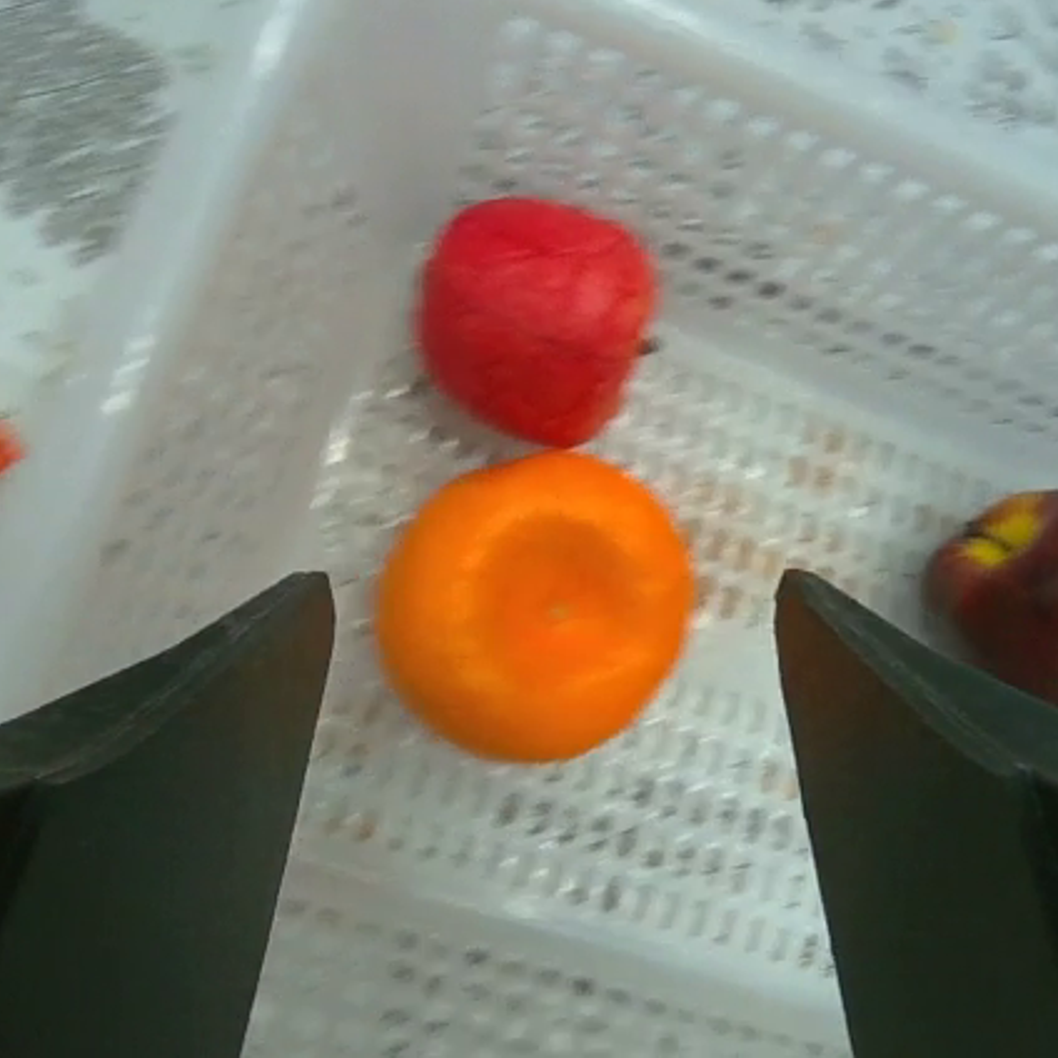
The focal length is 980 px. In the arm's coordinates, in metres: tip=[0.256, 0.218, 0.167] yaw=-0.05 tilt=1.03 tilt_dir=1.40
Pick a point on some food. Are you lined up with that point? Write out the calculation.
Food: at (535, 602)
Where the gripper would land if lowered straight down: (481, 603)
Gap right in the image: about 0.013 m
Gap up in the image: about 0.001 m
Image right, in the arm's axes = (cos(yaw), sin(yaw)) = (cos(-0.05), sin(-0.05)) = (0.999, -0.050)
Image up, in the arm's axes = (-sin(yaw), cos(yaw)) = (0.050, 0.999)
Move = gap right * image right + gap up * image up = 0.013 * (0.999, -0.050) + 0.001 * (0.050, 0.999) = (0.013, 0.000) m
Target = tip + move = (0.256, 0.218) + (0.013, 0.000) = (0.269, 0.218) m
Length of the move = sqrt(0.013^2 + 0.000^2) = 0.013 m
Lined up (within 0.02 m)? 0.013 < 0.02, so yes
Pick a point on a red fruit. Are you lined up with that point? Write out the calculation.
Red fruit: at (540, 285)
Where the gripper would land if lowered straight down: (481, 603)
Gap right in the image: about 0.011 m
Gap up in the image: about 0.078 m
Image right, in the arm's axes = (cos(yaw), sin(yaw)) = (cos(-0.05), sin(-0.05)) = (0.999, -0.050)
Image up, in the arm's axes = (-sin(yaw), cos(yaw)) = (0.050, 0.999)
Move = gap right * image right + gap up * image up = 0.011 * (0.999, -0.050) + 0.078 * (0.050, 0.999) = (0.015, 0.077) m
Target = tip + move = (0.256, 0.218) + (0.015, 0.077) = (0.271, 0.295) m
Length of the move = sqrt(0.015^2 + 0.077^2) = 0.078 m
Lined up (within 0.02 m)? 0.078 >= 0.02, so no
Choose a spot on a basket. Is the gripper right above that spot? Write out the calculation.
Basket: at (917, 328)
Where the gripper would land if lowered straight down: (481, 603)
Gap right in the image: about 0.130 m
Gap up in the image: about 0.082 m
Image right, in the arm's axes = (cos(yaw), sin(yaw)) = (cos(-0.05), sin(-0.05)) = (0.999, -0.050)
Image up, in the arm's axes = (-sin(yaw), cos(yaw)) = (0.050, 0.999)
Move = gap right * image right + gap up * image up = 0.130 * (0.999, -0.050) + 0.082 * (0.050, 0.999) = (0.134, 0.075) m
Target = tip + move = (0.256, 0.218) + (0.134, 0.075) = (0.390, 0.293) m
Length of the move = sqrt(0.134^2 + 0.075^2) = 0.154 m
Lined up (within 0.02 m)? 0.154 >= 0.02, so no
